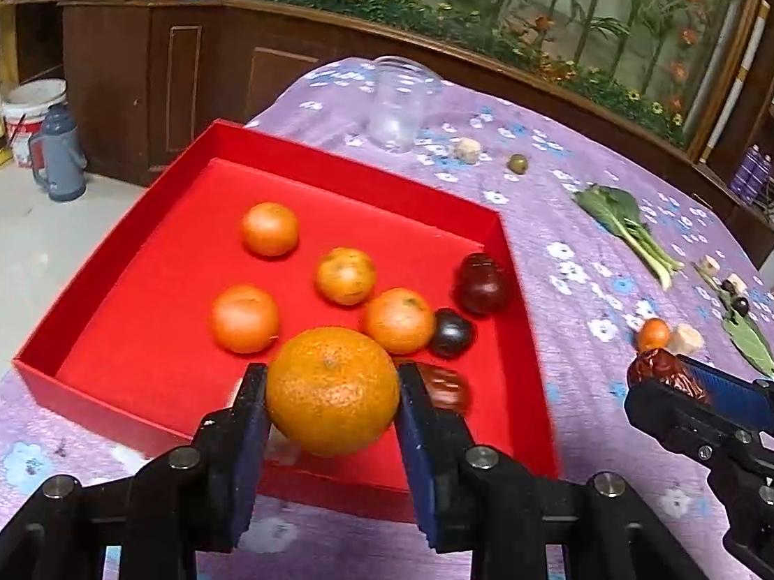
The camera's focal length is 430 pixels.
<question>Would you mind estimating how wide the orange seen at <332, 392> is?
A: 3.4 centimetres
B: 9.9 centimetres
C: 5.8 centimetres</question>
<answer>A</answer>
<question>Out of the red tray and the orange seen at <332, 392>, which one is the farther away?
A: the red tray
B: the orange</question>
<answer>A</answer>
